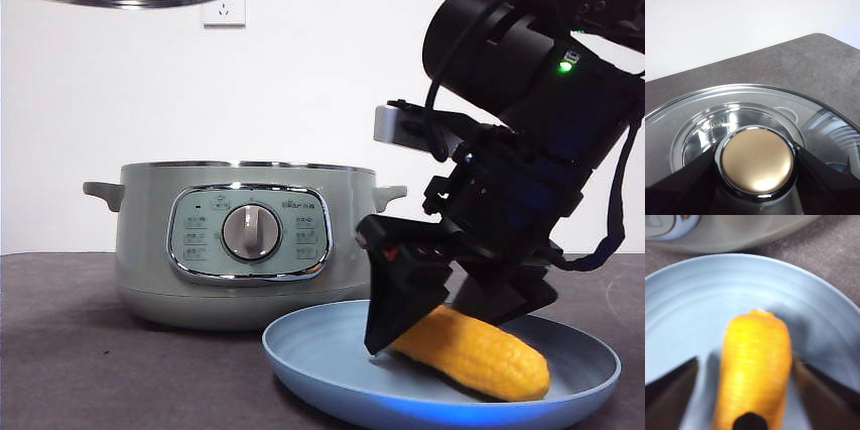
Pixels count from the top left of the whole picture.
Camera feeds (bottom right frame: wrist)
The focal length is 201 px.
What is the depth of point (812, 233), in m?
0.159
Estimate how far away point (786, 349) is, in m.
0.105
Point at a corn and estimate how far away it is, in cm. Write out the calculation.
Location: (754, 367)
Edges: (720, 367), (788, 377)
Size in the image = √((788 − 720)² + (377 − 367)²) = 69 px
Real size ≈ 3.7 cm
Depth = focal length × real size ÷ size in the image = 201 × 3.7 ÷ 69 = 10.8 cm
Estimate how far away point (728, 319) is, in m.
0.145
